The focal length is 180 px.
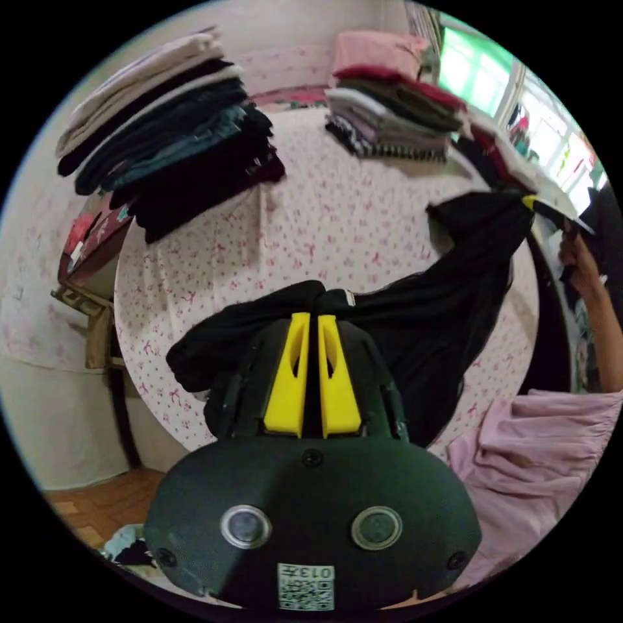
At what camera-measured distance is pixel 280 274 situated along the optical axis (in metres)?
0.32

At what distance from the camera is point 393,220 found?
0.34 m

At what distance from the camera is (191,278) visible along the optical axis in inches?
12.66

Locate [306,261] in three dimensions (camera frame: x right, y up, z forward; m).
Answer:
(-0.015, 0.101, 0.322)

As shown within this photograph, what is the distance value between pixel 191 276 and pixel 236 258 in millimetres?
107

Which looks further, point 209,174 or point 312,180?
point 312,180

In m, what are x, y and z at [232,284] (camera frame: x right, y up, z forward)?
(-0.154, 0.060, 0.315)

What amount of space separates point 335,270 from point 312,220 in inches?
5.02

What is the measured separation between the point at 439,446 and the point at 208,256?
1.904 ft

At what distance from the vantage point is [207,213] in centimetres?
36.2

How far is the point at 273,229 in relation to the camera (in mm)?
342

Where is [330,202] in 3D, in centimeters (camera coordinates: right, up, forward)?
(3.5, 25.4, 35.8)

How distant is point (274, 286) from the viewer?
12.26 inches

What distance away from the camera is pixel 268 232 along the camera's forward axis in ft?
1.12

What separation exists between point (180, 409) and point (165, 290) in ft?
0.82

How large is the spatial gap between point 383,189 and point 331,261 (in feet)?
0.86

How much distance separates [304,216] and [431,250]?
28.1cm

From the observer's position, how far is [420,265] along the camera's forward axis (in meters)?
0.32

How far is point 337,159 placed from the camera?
0.40 meters
